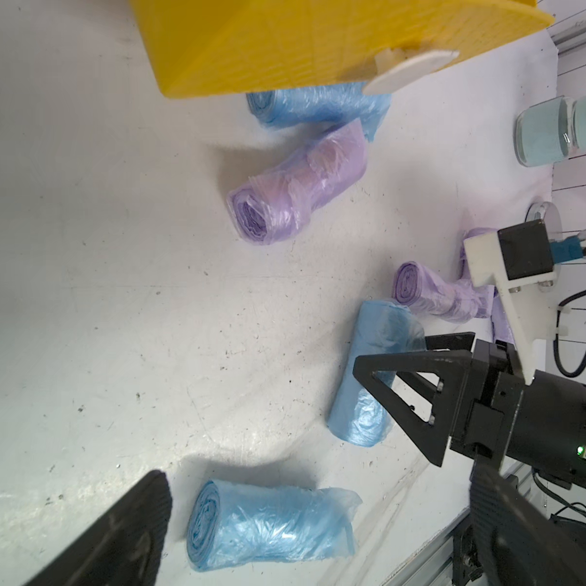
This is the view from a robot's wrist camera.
(1) What is the up/down distance the TCP must travel in the tool frame to align with the light blue crinkly plastic roll at (281, 108)? (in metres)
Solution: Move 0.092 m up.
(2) If the hand keeps moving straight where it points, how far until the fingertips are level with the light blue crinkly plastic roll at (281, 108)? (in metres)
Solution: The light blue crinkly plastic roll at (281, 108): 0.155 m.
(3) lateral offset of the light blue crinkly plastic roll at (281, 108) from the gripper fingers? (in metres)
Solution: It comes to 0.017 m left.
